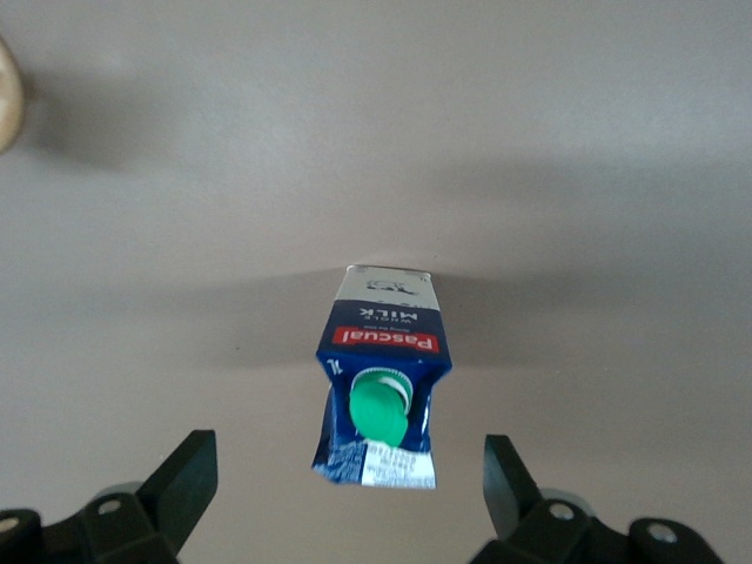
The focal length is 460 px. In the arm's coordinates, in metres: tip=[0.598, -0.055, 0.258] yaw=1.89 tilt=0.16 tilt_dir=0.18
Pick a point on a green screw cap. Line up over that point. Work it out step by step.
Green screw cap: at (382, 390)
Going straight down, the gripper lands at: (360, 389)
Offset right in the picture ≈ 0.011 m
Offset up in the picture ≈ -0.001 m
Picture right, in the arm's axes = (cos(yaw), sin(yaw)) = (cos(1.89), sin(1.89)) = (-0.314, 0.949)
Picture up, in the arm's axes = (-sin(yaw), cos(yaw)) = (-0.949, -0.314)
Move = offset right * picture right + offset up * picture up = 0.011 * (-0.314, 0.949) + (-0.001) * (-0.949, -0.314) = (-0.003, 0.011) m
New position = tip + move = (0.598, -0.055) + (-0.003, 0.011) = (0.595, -0.044) m
Length of the move = sqrt((-0.003)^2 + 0.011^2) = 0.011 m
Already lined up (within 0.02 m)? 0.011 < 0.02, so yes
